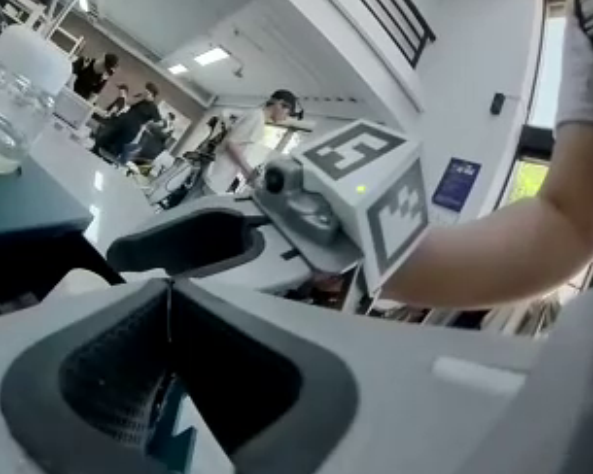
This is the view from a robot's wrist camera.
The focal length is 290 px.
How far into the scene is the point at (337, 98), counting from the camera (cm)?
roughly 392.0 centimetres
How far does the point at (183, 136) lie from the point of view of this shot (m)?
roughly 4.666 metres
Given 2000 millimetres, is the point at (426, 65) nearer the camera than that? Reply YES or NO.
NO
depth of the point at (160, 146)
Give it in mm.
roughly 4261 millimetres
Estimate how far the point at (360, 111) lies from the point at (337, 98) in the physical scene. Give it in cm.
roughly 50.5 centimetres
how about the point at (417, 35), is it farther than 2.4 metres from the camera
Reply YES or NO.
YES
